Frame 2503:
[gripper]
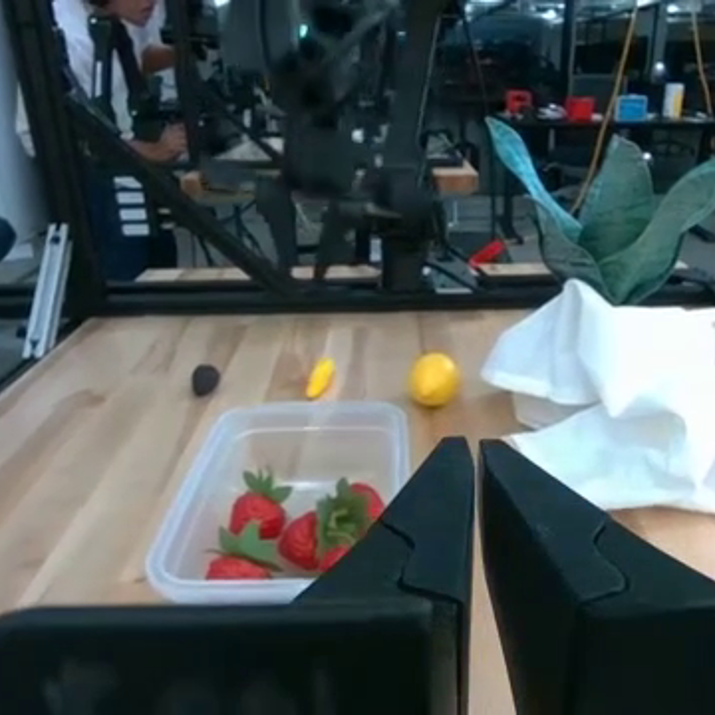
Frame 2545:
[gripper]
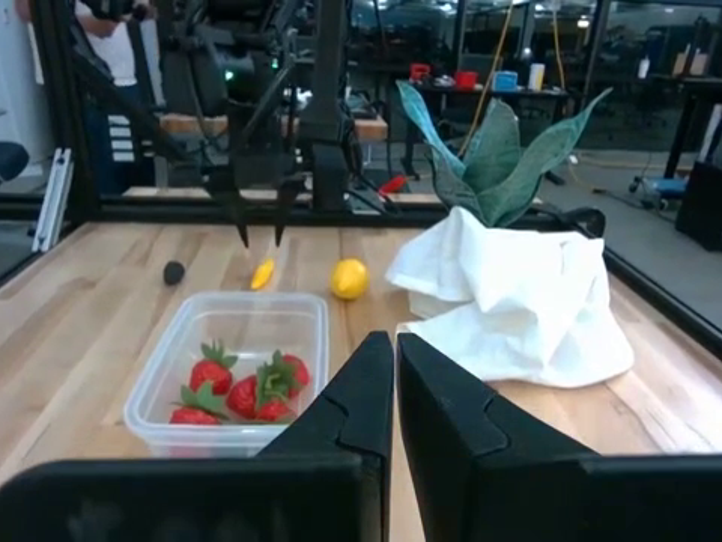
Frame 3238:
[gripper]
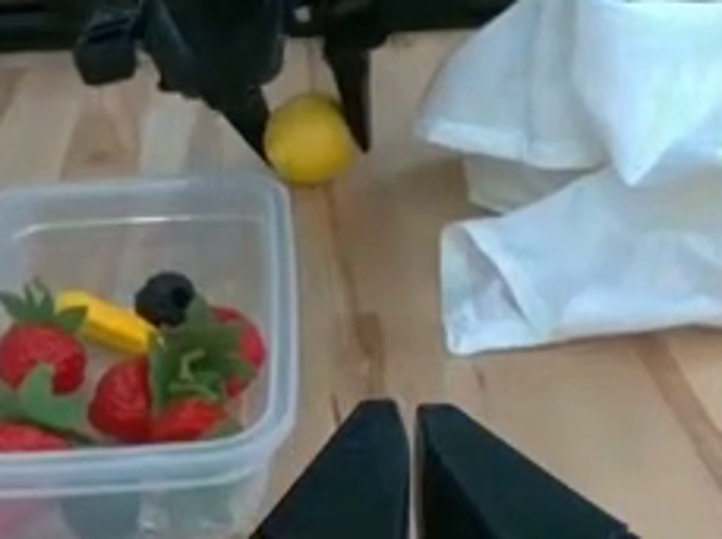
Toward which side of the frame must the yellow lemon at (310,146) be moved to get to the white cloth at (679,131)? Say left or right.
right
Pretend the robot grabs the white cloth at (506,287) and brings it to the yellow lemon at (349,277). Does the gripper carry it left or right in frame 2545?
left
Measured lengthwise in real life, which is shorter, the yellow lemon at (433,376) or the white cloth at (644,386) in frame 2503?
yellow lemon
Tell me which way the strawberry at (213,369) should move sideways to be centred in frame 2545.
right
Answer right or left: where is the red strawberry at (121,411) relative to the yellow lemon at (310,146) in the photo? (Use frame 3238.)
left
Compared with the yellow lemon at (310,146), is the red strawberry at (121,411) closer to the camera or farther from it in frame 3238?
closer
